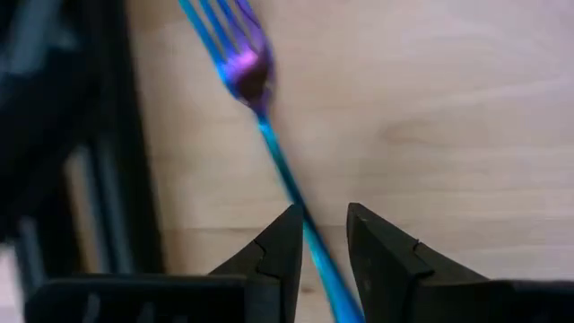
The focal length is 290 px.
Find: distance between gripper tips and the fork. 2.9 inches
